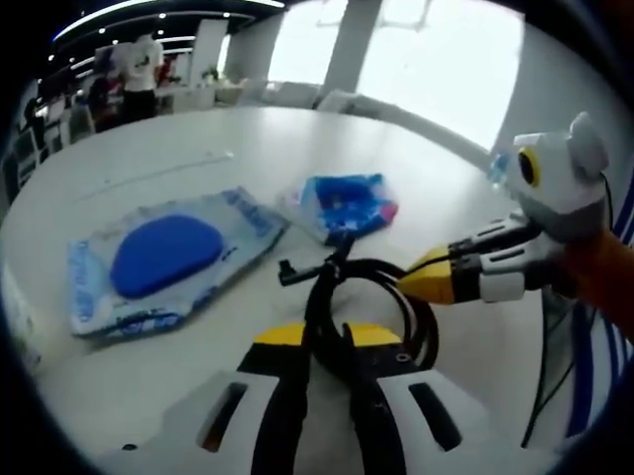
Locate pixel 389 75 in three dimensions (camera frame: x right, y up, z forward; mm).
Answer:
(821, 1871, 1829)

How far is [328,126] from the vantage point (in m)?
0.70

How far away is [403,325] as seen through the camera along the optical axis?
0.15 metres

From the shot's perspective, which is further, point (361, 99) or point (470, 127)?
point (361, 99)

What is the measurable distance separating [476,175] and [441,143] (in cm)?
112.0

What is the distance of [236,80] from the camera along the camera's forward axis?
4.00 metres

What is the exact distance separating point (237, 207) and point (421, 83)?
2420 mm

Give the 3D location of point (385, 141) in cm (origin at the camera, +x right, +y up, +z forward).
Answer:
(26.3, 36.9, 73.2)

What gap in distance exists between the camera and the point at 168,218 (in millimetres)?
169

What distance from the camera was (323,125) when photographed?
700mm

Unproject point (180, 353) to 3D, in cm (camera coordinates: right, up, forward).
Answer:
(-9.0, -7.5, 10.2)

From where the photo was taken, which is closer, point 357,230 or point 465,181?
point 357,230

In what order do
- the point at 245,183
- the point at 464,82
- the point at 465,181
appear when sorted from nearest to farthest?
the point at 245,183, the point at 465,181, the point at 464,82

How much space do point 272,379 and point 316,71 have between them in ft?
11.85

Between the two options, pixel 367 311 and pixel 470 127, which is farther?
pixel 470 127

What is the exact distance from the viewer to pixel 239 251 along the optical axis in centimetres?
17.0

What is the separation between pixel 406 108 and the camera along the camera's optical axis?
187.1 cm

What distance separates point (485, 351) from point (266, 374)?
0.668 ft

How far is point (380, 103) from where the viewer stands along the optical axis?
2045 millimetres

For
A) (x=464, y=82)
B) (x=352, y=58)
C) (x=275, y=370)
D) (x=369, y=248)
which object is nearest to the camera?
(x=275, y=370)

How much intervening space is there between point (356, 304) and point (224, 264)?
0.367ft

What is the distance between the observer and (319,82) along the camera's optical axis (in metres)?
2.61

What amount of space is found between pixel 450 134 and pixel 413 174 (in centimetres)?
174.9
